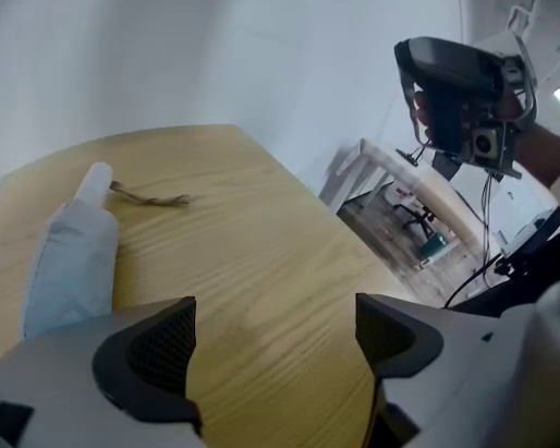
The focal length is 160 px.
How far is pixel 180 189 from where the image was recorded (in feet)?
0.653

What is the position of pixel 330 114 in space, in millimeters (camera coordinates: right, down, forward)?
(207, -442, 576)

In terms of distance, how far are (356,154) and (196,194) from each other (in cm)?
77.3

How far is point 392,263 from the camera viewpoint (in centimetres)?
140.0

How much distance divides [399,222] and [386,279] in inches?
87.17

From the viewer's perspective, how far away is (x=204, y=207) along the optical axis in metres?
0.190

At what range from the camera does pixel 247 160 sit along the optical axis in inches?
11.44

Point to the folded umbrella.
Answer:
(67, 263)

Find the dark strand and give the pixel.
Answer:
(141, 200)

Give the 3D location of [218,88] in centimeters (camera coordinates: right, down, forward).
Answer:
(-14.4, -31.5, 30.3)

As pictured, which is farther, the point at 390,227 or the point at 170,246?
the point at 390,227

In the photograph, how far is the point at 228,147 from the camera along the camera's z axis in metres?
0.305

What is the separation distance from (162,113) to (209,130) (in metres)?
0.114

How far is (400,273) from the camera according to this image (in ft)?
4.451

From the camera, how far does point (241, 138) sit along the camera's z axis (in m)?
0.347

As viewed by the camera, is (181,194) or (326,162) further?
(326,162)

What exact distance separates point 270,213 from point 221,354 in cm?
16.4

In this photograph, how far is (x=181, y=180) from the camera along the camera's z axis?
210 mm

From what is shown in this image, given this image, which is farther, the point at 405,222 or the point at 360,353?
the point at 405,222
